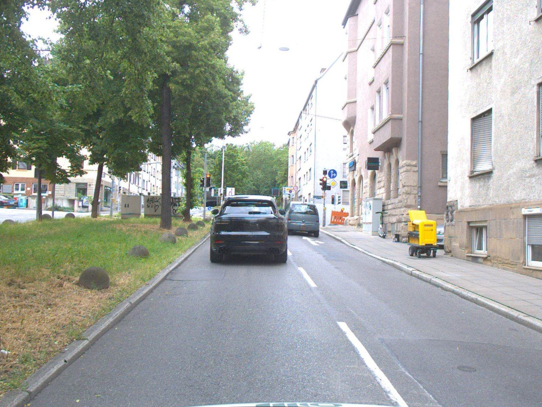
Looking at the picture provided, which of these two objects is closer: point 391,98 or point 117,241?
point 117,241

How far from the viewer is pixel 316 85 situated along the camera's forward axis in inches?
2280

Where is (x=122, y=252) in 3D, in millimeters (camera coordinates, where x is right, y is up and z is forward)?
(-3550, -1123, 13068)

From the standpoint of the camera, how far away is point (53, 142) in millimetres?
21817

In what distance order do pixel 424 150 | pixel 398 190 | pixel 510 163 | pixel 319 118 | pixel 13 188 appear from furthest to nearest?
pixel 13 188, pixel 319 118, pixel 398 190, pixel 424 150, pixel 510 163

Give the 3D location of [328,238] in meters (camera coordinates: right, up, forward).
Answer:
(2.70, -1.57, 25.82)

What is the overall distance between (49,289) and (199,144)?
20.0 m

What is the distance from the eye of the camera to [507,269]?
45.1ft

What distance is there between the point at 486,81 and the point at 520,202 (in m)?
3.99

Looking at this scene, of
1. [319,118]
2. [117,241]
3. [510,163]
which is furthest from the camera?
[319,118]

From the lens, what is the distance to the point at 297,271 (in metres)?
12.2

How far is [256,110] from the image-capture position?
97.8 ft

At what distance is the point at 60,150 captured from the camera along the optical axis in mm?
22249

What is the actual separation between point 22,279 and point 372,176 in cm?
2442

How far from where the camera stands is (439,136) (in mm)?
23691

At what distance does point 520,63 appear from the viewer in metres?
13.8

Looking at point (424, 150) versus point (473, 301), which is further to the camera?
point (424, 150)

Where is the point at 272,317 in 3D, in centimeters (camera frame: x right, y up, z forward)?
(2, -145, 730)

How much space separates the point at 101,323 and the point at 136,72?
522cm

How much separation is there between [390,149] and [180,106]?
10.7 metres

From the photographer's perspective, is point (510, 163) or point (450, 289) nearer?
point (450, 289)

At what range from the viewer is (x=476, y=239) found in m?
16.5

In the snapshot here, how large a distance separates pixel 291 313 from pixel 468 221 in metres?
10.7
